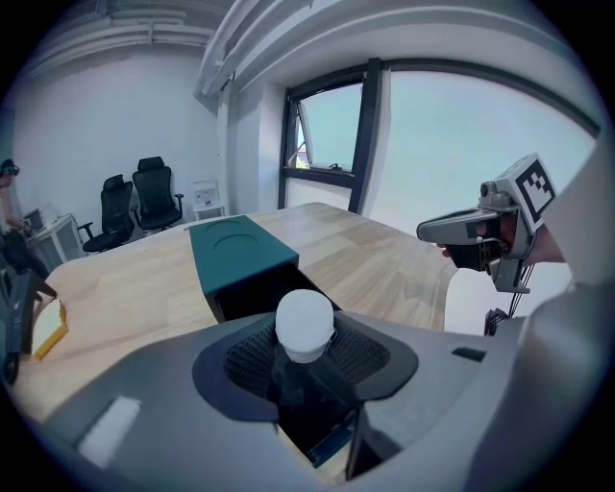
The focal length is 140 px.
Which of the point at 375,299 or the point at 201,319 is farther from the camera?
the point at 375,299

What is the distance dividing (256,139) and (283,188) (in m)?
0.608

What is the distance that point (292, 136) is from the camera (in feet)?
4.422

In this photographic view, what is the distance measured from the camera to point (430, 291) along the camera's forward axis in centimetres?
27.0

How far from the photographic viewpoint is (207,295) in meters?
0.149

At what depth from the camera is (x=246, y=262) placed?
20.6 cm

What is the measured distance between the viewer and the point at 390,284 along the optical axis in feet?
0.947

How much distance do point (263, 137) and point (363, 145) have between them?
970 mm

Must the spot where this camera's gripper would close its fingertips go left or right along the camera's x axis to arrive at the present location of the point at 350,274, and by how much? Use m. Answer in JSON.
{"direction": "right", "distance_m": 0.088}

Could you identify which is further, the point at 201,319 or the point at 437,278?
the point at 437,278

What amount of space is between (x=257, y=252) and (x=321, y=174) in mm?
1127

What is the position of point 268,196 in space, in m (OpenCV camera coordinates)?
(-0.433, -0.534, 1.549)

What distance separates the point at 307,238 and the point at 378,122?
0.966 metres

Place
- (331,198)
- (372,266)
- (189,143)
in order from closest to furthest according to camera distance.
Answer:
(372,266)
(331,198)
(189,143)

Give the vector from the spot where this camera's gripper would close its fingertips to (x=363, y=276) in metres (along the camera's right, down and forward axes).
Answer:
(0.119, 0.019, 0.201)

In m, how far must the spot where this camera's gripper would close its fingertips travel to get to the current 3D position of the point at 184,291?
0.258

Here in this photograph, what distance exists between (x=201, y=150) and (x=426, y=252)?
266.2cm

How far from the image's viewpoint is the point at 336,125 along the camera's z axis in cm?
109.1

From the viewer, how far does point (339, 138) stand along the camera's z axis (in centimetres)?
115.7

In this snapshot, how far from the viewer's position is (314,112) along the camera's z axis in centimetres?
116.3

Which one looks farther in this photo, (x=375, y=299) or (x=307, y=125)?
(x=307, y=125)

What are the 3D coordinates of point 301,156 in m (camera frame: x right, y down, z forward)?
(-0.074, -1.072, 1.605)

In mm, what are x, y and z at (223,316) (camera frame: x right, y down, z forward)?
(-111, 96, 165)

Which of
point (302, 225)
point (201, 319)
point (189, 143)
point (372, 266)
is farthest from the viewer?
point (189, 143)

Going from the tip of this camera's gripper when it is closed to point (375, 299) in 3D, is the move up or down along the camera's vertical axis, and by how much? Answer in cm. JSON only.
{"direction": "down", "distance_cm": 5.2}

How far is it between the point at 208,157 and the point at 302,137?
1.438 metres

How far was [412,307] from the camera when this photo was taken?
0.762 feet
